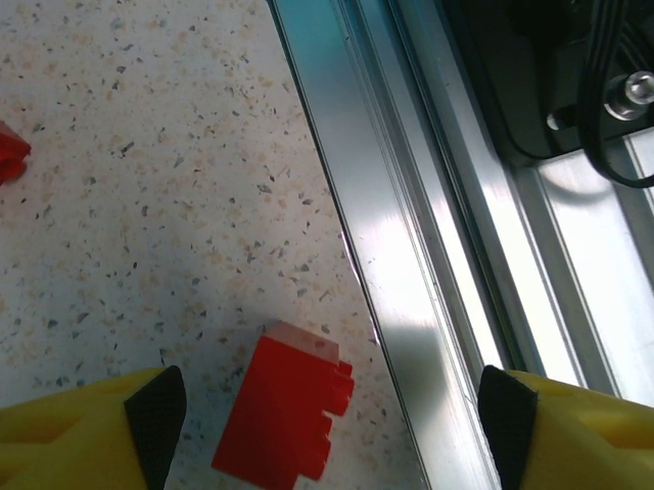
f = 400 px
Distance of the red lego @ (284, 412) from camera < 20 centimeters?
yes
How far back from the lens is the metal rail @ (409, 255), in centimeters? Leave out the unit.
12.5
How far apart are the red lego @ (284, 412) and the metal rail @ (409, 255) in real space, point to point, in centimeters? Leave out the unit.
6.1
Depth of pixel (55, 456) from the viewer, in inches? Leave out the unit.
2.2
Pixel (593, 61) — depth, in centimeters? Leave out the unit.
10.0
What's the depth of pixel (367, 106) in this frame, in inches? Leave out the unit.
5.1
